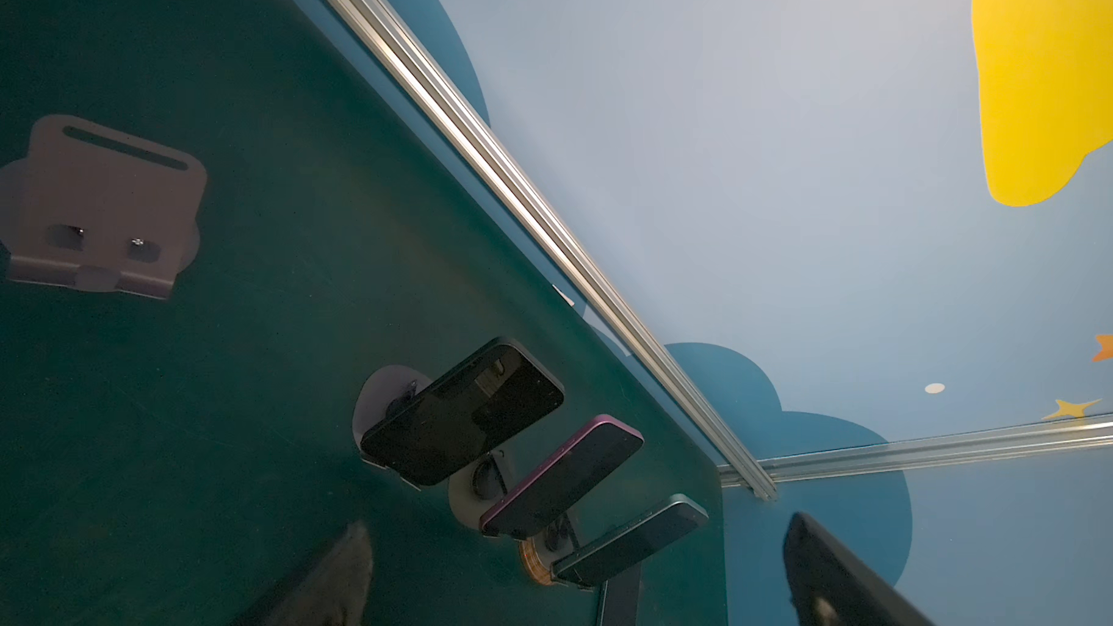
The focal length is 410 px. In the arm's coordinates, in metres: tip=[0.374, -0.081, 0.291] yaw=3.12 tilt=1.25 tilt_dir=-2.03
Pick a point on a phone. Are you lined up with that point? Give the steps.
Phone: pixel (608, 441)
Spot straight below the gripper: (196, 565)
Error right in the picture ≈ 0.199 m
Error up in the picture ≈ 0.079 m
Picture right, in the arm's axes = (cos(yaw), sin(yaw)) = (cos(3.12), sin(3.12)) = (-1.000, 0.022)
Picture up, in the arm's axes = (-sin(yaw), cos(yaw)) = (-0.022, -1.000)
Move = error right × picture right + error up × picture up = 0.199 × (-1.000, 0.022) + 0.079 × (-0.022, -1.000) = (-0.201, -0.075) m
Goal = tip + move = (0.374, -0.081) + (-0.201, -0.075) = (0.173, -0.156) m
Distance to move = √((-0.201)² + (-0.075)²) = 0.215 m
Lined up (within 0.02 m)? 0.215 ≥ 0.02, so no
